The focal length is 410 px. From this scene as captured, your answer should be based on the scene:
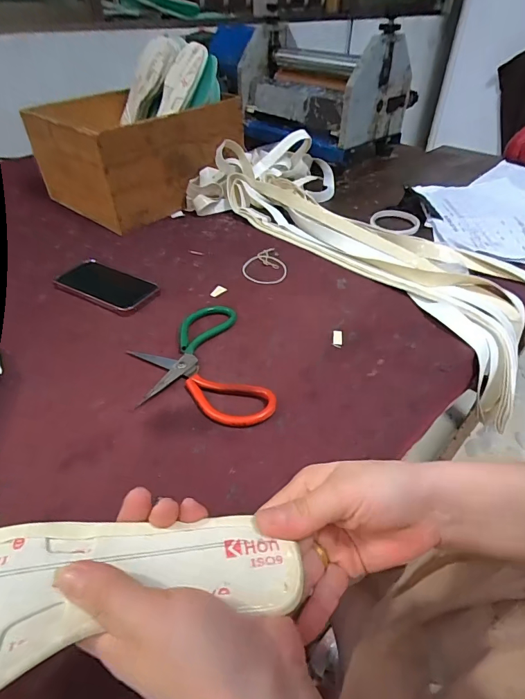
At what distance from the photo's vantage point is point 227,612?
0.195 m

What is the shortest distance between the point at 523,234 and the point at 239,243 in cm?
50.0

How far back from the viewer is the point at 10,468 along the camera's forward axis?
14.78 inches

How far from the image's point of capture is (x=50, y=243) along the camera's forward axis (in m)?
0.707

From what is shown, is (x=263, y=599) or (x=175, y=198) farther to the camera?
(x=175, y=198)

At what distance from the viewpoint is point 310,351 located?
50.5cm

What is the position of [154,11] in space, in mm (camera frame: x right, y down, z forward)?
(-317, -996, 1192)

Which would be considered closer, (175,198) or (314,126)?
(175,198)

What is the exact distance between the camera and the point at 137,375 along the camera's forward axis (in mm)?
465

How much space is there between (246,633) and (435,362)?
38.9 centimetres

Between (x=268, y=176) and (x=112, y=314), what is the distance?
46.5 centimetres

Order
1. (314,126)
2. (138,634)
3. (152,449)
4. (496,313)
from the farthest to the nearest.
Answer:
(314,126) → (496,313) → (152,449) → (138,634)

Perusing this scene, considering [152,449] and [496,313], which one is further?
[496,313]

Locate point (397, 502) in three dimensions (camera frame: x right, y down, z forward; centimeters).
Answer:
(8.2, 9.2, 24.4)

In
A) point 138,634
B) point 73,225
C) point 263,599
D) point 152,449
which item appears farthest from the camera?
point 73,225

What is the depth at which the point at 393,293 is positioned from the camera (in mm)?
594

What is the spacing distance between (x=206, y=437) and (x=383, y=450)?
0.178 meters

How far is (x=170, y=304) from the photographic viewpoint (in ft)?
1.858

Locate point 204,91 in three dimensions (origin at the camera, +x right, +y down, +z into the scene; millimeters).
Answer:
(-113, -506, 795)

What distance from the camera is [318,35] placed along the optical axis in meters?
1.646

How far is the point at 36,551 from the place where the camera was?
22.1cm

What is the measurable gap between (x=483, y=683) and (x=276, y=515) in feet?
0.677

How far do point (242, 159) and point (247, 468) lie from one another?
0.675 metres
